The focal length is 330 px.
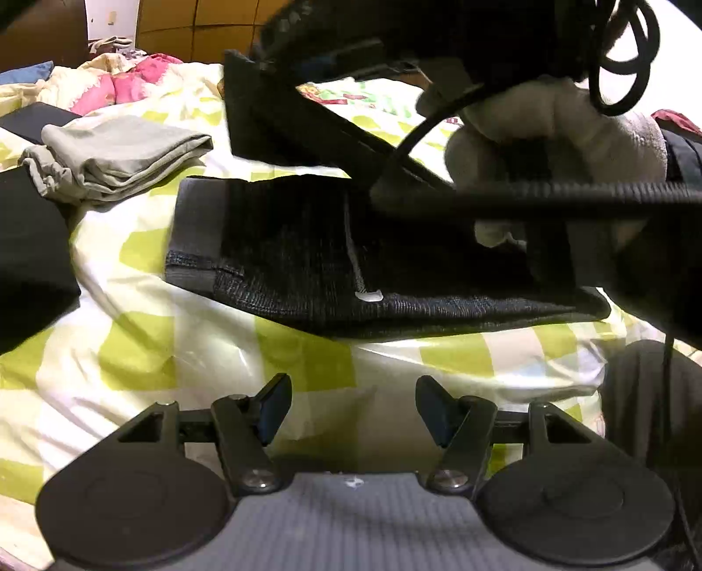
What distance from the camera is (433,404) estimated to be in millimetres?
111

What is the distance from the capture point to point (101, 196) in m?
0.23

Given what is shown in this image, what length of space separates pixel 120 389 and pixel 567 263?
0.23 metres

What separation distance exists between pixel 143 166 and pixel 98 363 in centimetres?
21.6

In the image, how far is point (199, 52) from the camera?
4.876 ft

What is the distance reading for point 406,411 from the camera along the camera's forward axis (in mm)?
182

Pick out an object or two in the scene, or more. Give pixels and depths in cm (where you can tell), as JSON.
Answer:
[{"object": "checked bedspread", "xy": [184, 351], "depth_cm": 17.0}, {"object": "folded grey-green garment", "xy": [123, 153], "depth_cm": 25.3}, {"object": "pink patterned quilt", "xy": [132, 84], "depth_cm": 52.8}, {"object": "dark knit pants", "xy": [307, 263]}]

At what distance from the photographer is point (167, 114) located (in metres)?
0.41

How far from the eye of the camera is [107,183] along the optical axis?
22.9 centimetres

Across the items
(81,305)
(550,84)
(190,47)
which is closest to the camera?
(550,84)

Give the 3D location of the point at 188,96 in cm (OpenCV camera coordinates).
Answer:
(-29.5, -37.8, 44.7)

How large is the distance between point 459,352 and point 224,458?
18.5cm

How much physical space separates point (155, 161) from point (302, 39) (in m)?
0.26

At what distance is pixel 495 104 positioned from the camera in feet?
0.30

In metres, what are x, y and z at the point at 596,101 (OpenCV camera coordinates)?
(0.084, -0.071, 0.072)

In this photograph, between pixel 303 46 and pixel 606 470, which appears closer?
pixel 606 470

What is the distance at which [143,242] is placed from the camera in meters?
0.23

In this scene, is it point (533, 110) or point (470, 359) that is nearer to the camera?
point (533, 110)
